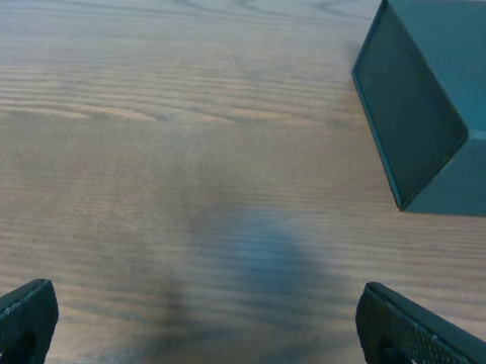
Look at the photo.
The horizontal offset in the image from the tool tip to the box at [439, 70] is 16.1 cm to the right.
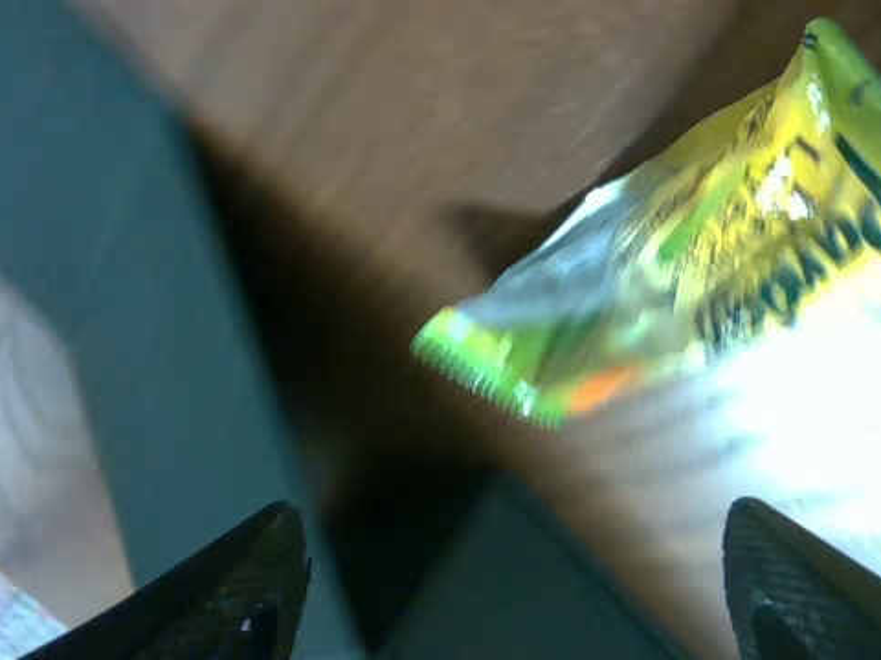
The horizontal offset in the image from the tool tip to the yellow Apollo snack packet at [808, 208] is 4.7 cm to the right.
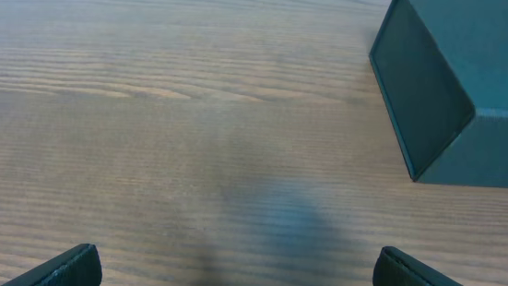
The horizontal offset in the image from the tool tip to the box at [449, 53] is 16.1 cm to the right.
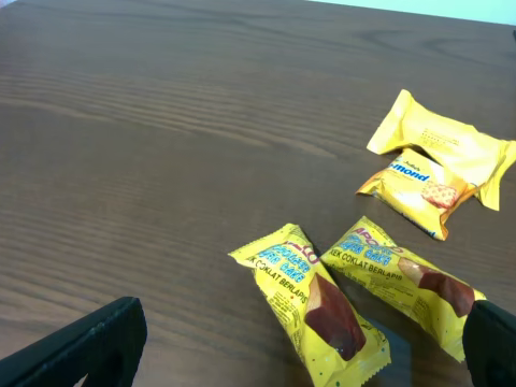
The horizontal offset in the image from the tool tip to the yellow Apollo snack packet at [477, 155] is 14.1 cm to the right.
